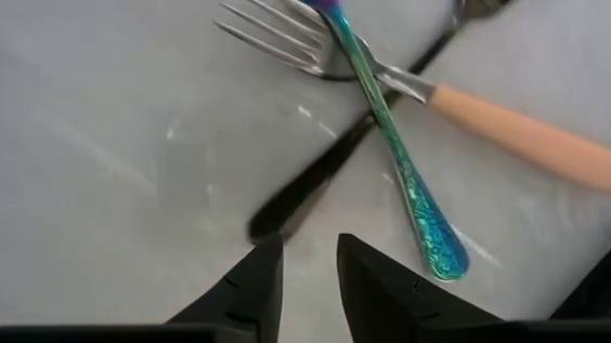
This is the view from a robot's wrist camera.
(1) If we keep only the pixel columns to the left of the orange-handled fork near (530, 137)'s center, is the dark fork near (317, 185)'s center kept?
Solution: Yes
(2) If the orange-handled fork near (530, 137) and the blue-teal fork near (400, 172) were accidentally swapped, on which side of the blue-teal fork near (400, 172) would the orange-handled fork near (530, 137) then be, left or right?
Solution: Left
